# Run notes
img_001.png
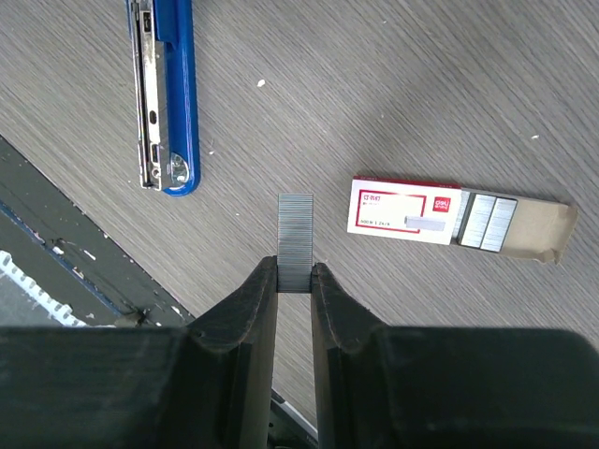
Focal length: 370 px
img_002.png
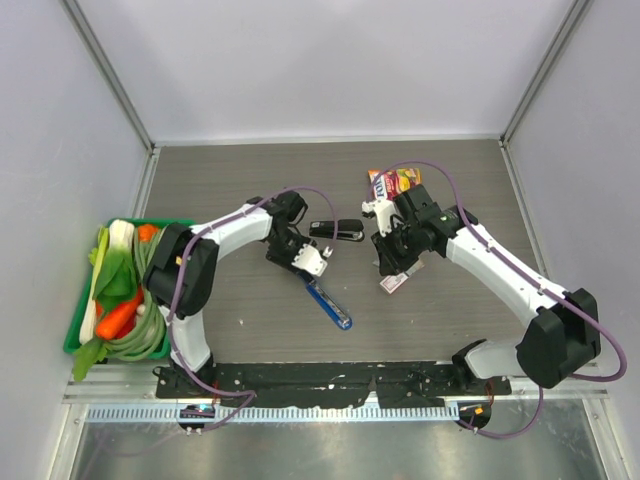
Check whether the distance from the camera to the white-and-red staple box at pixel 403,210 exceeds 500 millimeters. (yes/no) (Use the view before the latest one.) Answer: no
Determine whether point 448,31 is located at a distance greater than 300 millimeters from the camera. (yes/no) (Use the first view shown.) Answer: no
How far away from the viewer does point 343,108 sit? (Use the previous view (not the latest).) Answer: approx. 236 millimeters
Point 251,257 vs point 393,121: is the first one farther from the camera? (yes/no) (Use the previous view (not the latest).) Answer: yes
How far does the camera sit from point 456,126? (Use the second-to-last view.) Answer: approx. 225 millimeters
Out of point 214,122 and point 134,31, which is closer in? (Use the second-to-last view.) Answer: point 134,31
